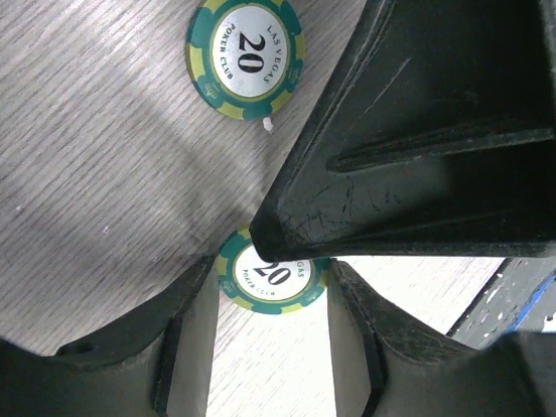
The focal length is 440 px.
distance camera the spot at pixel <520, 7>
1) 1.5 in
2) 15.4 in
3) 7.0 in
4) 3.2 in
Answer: 4) 3.2 in
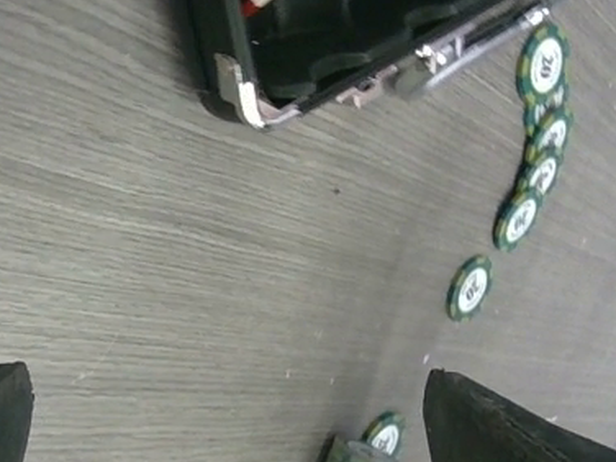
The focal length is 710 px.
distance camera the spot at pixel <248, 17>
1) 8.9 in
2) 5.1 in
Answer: 1) 8.9 in
